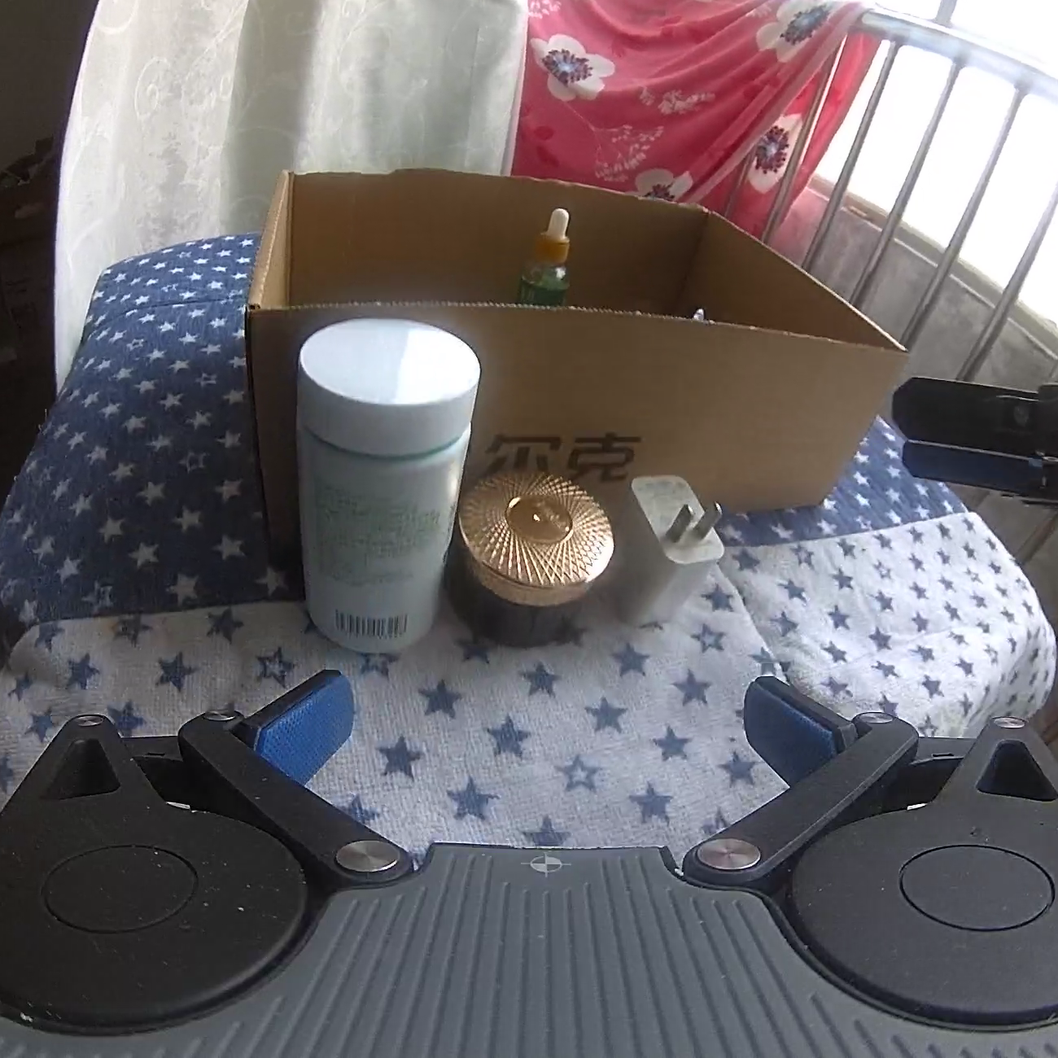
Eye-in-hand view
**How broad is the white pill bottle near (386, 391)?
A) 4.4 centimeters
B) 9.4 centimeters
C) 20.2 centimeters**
A

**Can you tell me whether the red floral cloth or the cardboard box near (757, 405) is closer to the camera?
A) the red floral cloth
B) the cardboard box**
B

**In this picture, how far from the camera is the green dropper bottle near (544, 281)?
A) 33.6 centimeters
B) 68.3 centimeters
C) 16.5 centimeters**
A

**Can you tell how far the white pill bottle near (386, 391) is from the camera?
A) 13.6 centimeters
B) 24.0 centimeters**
A

